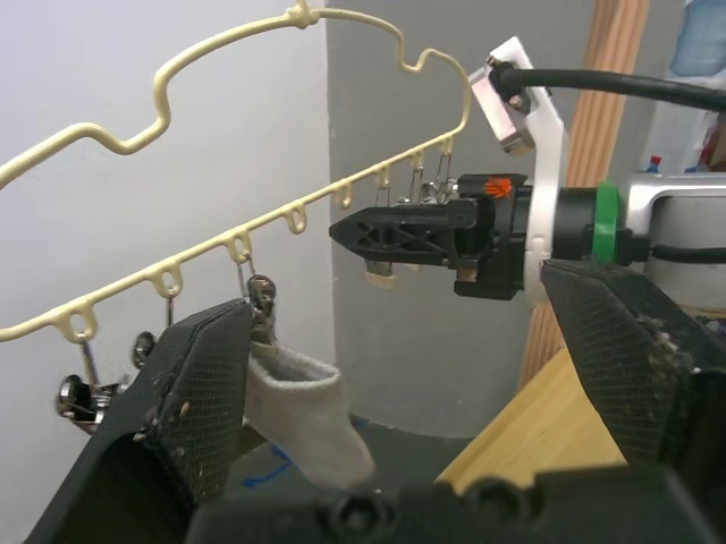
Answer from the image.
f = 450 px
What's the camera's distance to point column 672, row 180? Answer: 17.0 centimeters.
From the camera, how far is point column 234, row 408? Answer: Looks like 8.9 centimeters.
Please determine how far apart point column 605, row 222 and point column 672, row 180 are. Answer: 2.9 centimeters or so.
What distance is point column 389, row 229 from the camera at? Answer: Looks like 21.4 centimeters.
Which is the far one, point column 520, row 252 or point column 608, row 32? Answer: Point column 608, row 32.
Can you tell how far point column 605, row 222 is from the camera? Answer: Around 17.6 centimeters.
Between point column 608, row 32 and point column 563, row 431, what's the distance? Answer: I'd say 37.6 centimeters.
